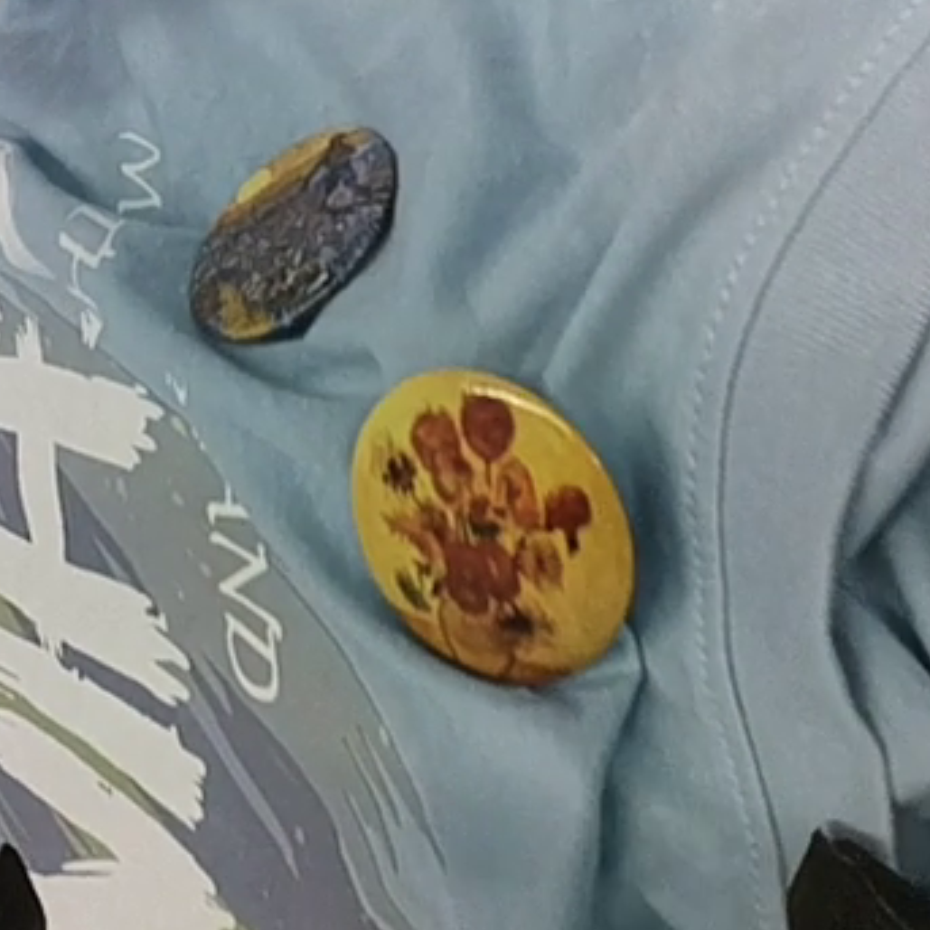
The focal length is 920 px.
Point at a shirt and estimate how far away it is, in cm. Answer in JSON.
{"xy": [662, 71], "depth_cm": 11.3}
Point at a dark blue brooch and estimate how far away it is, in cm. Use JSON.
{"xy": [296, 231], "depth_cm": 15.2}
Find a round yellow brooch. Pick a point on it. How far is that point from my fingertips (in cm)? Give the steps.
Where the fingertips would meet: pixel (415, 914), depth ≈ 9.3 cm
Round yellow brooch: pixel (492, 527), depth ≈ 11.3 cm
Forward = object depth - fingertip depth = 11.3 - 9.3 = 2.0 cm
Right of the fingertips ≈ 1.0 cm
Down from the fingertips ≈ -4.2 cm
Straight-line distance = √(forward² + right² + down²) = √(2.0² + 1.0² + (-4.2)²) = 4.8 cm
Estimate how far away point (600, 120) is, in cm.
12.0
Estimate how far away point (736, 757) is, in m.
0.105
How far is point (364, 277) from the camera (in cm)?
14.5
